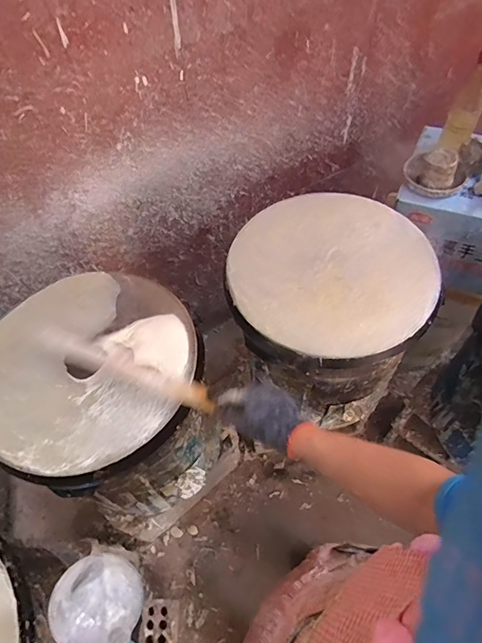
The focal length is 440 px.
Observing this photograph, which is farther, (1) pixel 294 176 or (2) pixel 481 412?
(1) pixel 294 176

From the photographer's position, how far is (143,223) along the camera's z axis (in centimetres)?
117.0

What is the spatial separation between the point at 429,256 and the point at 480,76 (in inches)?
17.67

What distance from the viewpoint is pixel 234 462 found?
1.459 metres

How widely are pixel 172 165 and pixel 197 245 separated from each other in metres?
0.295

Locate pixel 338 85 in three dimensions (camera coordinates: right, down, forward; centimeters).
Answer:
(25.9, -62.7, 119.6)

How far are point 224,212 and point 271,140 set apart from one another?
238mm

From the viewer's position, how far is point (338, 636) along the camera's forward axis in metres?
0.295

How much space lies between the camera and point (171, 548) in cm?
132.4

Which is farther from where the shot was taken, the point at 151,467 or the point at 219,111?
the point at 219,111

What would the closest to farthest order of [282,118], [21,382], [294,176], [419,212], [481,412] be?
1. [21,382]
2. [481,412]
3. [419,212]
4. [282,118]
5. [294,176]

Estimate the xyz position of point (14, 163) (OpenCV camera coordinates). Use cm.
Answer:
(-45.1, -31.2, 89.3)

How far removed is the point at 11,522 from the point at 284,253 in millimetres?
1301

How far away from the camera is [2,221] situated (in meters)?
0.963

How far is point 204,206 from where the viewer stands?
4.071 ft

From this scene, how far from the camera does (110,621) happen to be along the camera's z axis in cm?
46.7

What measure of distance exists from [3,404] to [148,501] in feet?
1.211

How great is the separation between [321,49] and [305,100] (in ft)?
0.386

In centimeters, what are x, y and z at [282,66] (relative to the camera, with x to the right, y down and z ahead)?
(9.9, -59.7, 105.8)

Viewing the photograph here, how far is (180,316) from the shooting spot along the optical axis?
78.6 cm

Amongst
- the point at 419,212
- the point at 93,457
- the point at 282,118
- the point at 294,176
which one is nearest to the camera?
the point at 93,457

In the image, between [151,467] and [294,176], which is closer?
[151,467]

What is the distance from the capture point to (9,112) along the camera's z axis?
0.821 metres
